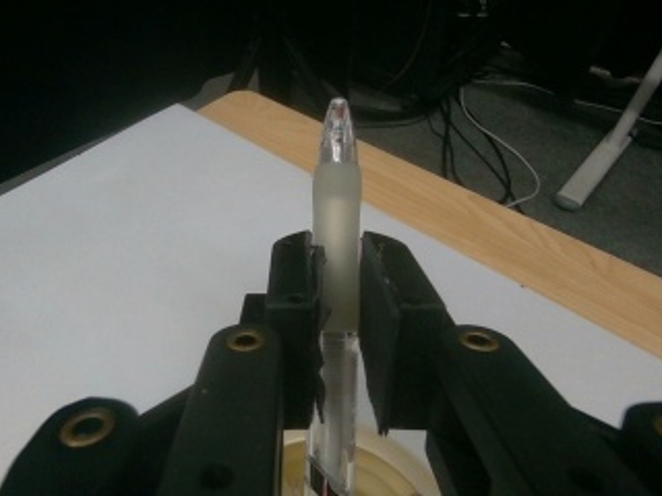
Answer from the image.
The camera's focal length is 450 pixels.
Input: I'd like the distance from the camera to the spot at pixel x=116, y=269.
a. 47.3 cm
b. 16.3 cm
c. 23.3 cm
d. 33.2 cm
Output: d. 33.2 cm
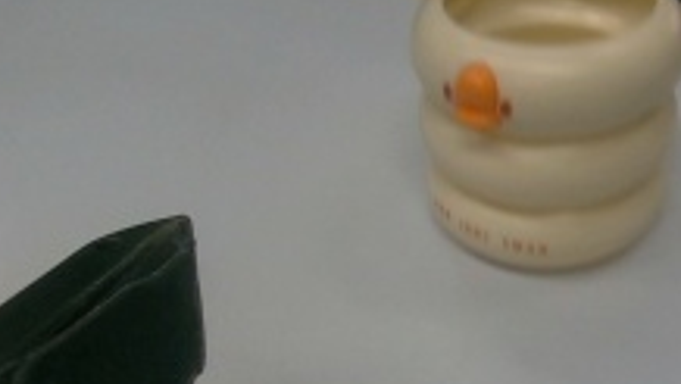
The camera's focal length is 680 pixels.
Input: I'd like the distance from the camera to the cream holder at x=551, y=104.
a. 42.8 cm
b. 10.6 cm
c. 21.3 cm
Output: c. 21.3 cm
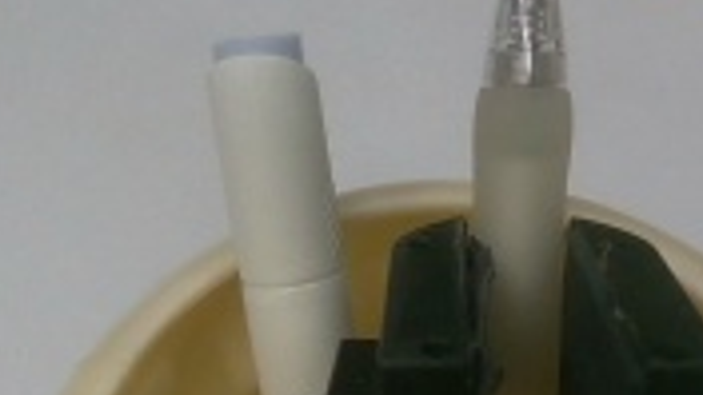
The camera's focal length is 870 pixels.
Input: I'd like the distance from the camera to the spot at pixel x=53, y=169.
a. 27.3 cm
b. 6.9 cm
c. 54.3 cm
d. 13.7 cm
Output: a. 27.3 cm
